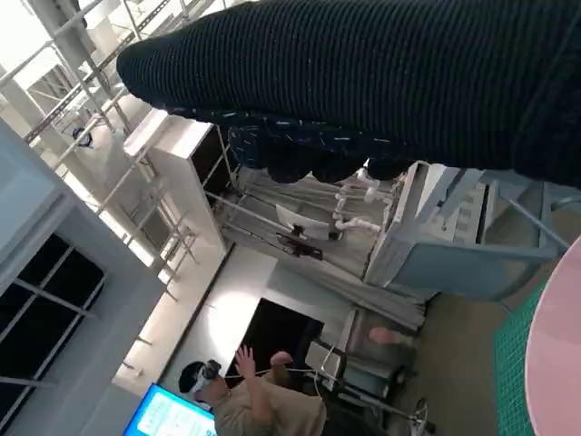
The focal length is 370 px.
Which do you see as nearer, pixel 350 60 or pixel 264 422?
pixel 350 60

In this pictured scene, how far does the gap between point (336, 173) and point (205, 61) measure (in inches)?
2.80

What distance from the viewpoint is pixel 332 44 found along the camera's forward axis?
0.225ft

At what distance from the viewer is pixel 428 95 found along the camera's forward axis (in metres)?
0.065

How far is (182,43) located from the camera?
0.081 m

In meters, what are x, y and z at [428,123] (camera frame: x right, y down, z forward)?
(0.025, -0.017, 0.067)

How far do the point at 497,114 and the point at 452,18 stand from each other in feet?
0.059

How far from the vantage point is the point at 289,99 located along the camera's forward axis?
0.244ft

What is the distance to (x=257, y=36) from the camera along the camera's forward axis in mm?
74

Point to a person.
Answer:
(264, 400)

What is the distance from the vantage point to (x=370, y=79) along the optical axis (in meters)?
0.067

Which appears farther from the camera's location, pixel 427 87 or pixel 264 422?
pixel 264 422

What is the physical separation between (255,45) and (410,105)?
0.108ft

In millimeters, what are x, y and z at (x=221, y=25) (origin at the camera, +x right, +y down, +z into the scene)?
(-15, -41, 77)

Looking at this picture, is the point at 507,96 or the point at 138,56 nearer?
the point at 507,96

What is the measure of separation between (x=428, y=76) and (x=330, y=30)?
2.0 cm

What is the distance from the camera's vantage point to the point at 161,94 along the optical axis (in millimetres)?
86

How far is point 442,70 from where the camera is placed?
62 millimetres
